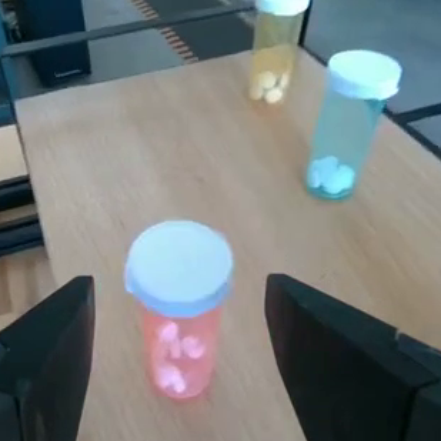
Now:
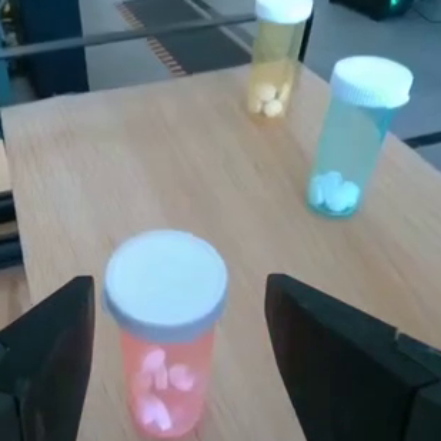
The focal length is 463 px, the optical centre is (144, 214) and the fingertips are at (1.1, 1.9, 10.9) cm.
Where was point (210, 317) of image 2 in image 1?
[218, 294]
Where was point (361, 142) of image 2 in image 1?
[354, 129]
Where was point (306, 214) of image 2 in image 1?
[304, 197]
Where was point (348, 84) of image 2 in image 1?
[341, 78]
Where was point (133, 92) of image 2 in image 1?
[140, 80]
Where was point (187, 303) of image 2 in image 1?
[197, 282]
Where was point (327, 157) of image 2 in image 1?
[323, 144]
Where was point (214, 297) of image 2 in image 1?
[221, 277]
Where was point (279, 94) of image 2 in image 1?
[279, 82]
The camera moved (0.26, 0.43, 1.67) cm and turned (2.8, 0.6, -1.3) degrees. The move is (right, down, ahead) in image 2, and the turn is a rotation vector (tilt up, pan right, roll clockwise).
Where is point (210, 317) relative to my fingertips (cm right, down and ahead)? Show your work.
In image 1: (218, 294)
Lens distortion: small
Corrected for the turn = (218, 294) rotated by (-2.8, -0.6, 1.3) degrees = (212, 319)
Disparity in x = 212 - 210 = 2 px, too small to triangulate
Estimated depth ≈ 10.0 cm
Right of the camera = (x - centre x) × depth / focal length = (210 - 144) × 10.0 / 463 = 1.4 cm
Down from the camera = (y - centre y) × depth / focal length = (317 - 214) × 10.0 / 463 = 2.2 cm
Offset = (right, down, depth) - fingertips = (1.4, 2.2, 10.0) - (1.1, 1.9, 10.9) = (0.3, 0.3, -0.9) cm
Would the fingertips close on that exact spot? yes
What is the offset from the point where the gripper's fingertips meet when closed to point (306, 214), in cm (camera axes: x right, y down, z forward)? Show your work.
In image 1: (304, 197)
Lens distortion: small
Corrected for the turn = (304, 197) rotated by (-2.8, -0.6, 1.3) degrees = (299, 223)
Disparity in y = 223 - 214 = 9 px, too small to triangulate
Estimated depth ≈ 19.9 cm
Right of the camera = (x - centre x) × depth / focal length = (306 - 144) × 19.9 / 463 = 7.0 cm
Down from the camera = (y - centre y) × depth / focal length = (214 - 214) × 19.9 / 463 = 0.0 cm
Offset = (right, down, depth) - fingertips = (7.0, 0.0, 19.9) - (1.1, 1.9, 10.9) = (5.9, -1.9, 9.0) cm
Would the fingertips close on that exact spot? no
